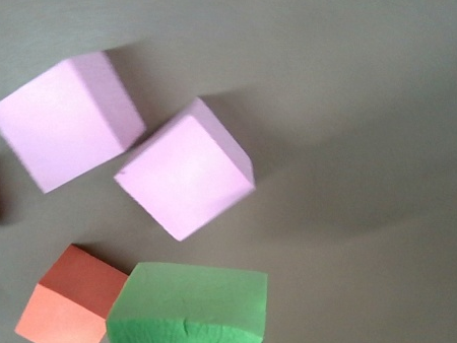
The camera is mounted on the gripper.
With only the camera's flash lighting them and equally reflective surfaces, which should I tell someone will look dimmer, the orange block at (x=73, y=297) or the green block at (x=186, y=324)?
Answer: the orange block
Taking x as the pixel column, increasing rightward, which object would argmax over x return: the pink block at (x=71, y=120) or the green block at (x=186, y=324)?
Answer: the green block
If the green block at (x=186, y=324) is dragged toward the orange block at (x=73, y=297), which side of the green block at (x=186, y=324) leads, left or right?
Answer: left
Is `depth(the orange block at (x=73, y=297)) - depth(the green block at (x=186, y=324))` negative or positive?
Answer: positive
